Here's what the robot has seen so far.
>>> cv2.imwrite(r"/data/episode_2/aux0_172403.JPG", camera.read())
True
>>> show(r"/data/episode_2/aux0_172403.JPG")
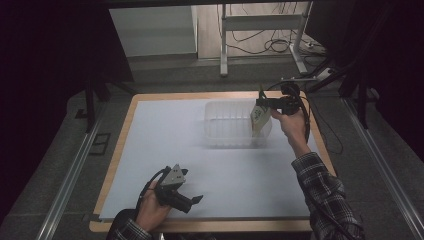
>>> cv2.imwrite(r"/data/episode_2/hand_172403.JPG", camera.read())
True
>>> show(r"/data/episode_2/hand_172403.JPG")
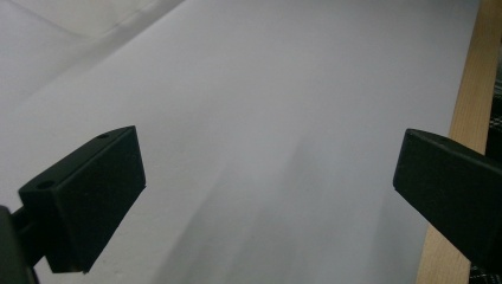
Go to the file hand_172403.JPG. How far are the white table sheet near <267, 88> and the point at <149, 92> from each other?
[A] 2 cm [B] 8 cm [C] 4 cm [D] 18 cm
B

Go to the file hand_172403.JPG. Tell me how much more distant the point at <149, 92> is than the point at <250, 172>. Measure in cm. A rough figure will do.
3 cm

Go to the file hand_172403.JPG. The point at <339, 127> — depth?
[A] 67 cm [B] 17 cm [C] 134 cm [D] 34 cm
B

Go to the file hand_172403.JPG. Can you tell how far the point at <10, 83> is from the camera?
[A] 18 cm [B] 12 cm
A

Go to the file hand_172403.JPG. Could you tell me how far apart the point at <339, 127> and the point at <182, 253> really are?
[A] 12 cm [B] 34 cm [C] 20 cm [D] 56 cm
A

